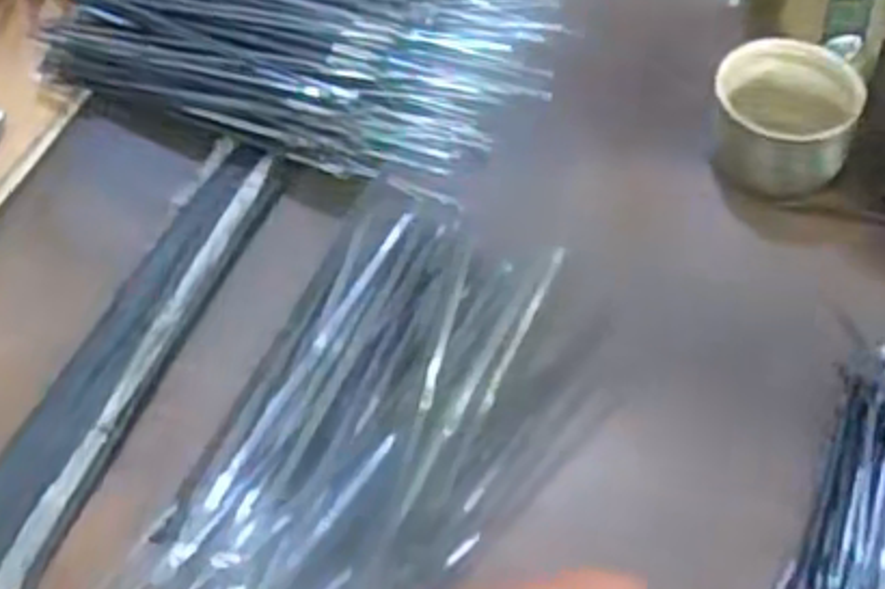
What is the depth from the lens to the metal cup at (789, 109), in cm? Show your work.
Edge pixels: (786, 38), (786, 199)
True span across the line of sight: about 7.3 cm
Apparent span = 199 - 38 = 161 px
Focal length: about 1240 px
Depth = focal length * true span / apparent span = 1240 * 7.3 / 161 = 56.2 cm
